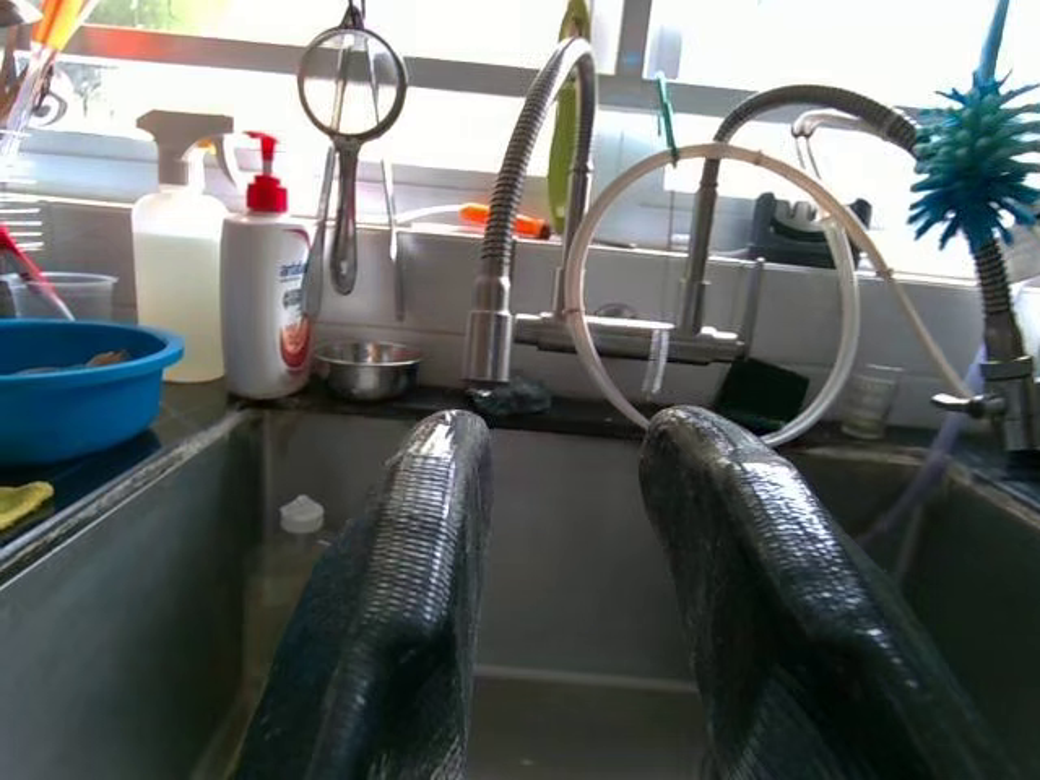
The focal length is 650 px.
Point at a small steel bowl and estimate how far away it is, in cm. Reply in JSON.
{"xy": [359, 369], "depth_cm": 49.3}
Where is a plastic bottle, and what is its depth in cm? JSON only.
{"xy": [265, 244], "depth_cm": 45.9}
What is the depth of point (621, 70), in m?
0.517
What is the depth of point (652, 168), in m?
0.470
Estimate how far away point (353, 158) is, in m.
0.500
